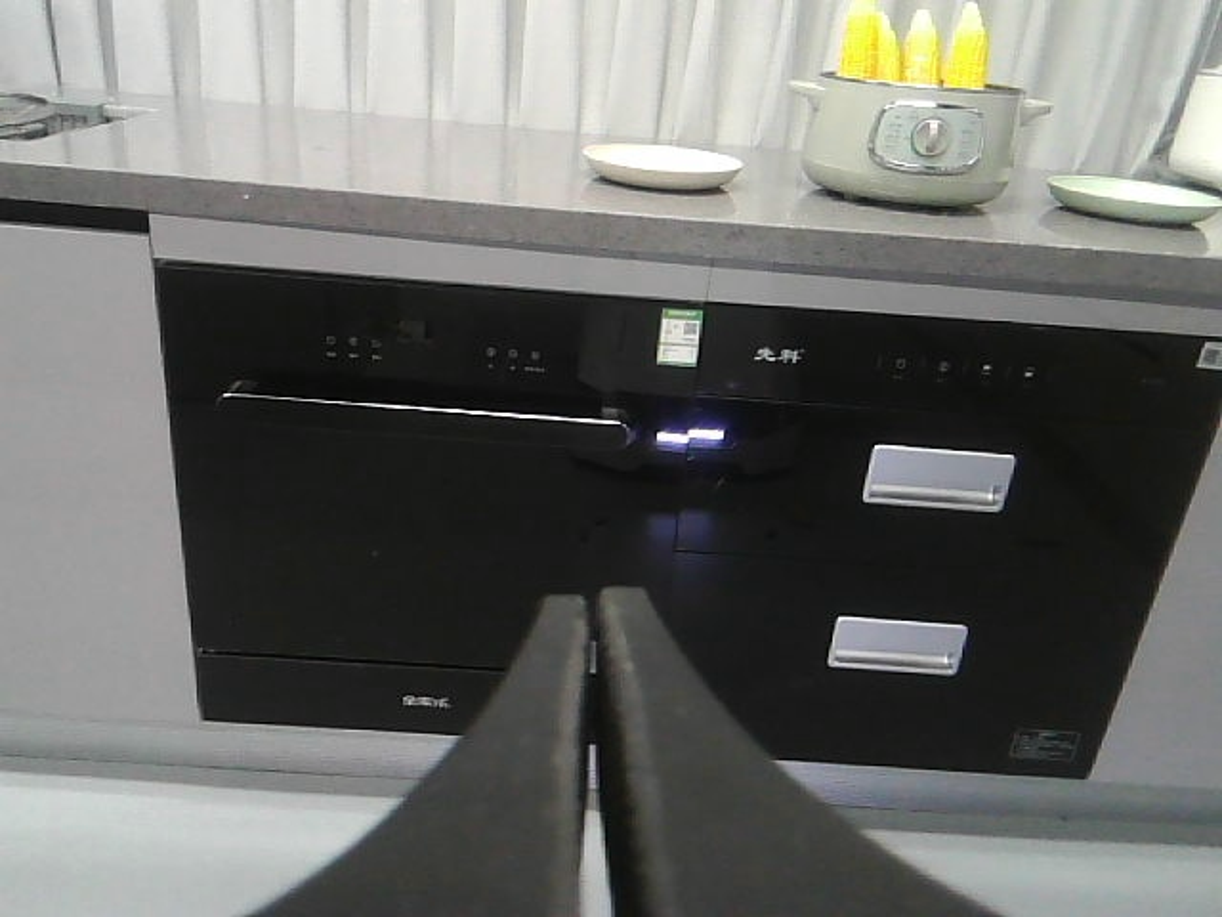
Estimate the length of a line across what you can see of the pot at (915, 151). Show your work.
Real size ~ 12.4 cm
Edges: (912, 202), (921, 86)
Size in the image = sqrt((921 - 912)**2 + (202 - 86)**2) = 116 px
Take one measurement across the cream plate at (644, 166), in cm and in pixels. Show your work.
Real size ~ 17.8 cm
Edges: (588, 163), (738, 171)
Size in the image = sqrt((738 - 588)**2 + (171 - 163)**2) = 150 px
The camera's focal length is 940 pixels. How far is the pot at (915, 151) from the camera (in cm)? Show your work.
Distance = focal length * real size / size in the image = 940 * 12.4 / 116 = 100.5 cm
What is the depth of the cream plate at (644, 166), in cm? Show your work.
Distance = focal length * real size / size in the image = 940 * 17.8 / 150 = 111.5 cm
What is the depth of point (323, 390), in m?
1.064
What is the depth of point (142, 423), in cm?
107.8
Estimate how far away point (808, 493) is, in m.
1.107
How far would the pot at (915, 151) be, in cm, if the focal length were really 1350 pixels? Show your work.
Distance = focal length * real size / size in the image = 1350 * 12.4 / 116 = 144.3 cm
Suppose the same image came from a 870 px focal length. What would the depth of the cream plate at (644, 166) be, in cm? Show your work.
Distance = focal length * real size / size in the image = 870 * 17.8 / 150 = 103.2 cm
